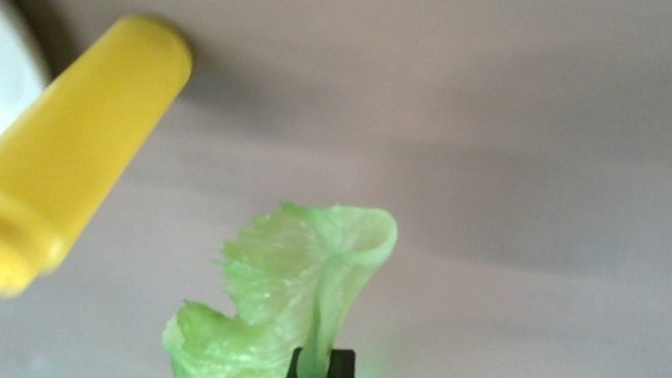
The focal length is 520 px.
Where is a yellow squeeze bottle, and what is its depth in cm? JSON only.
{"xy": [12, 215], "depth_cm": 18.5}
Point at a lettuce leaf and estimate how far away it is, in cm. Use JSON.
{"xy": [299, 264], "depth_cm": 14.9}
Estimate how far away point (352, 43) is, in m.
0.265
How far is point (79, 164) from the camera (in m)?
0.211
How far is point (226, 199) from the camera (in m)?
0.371
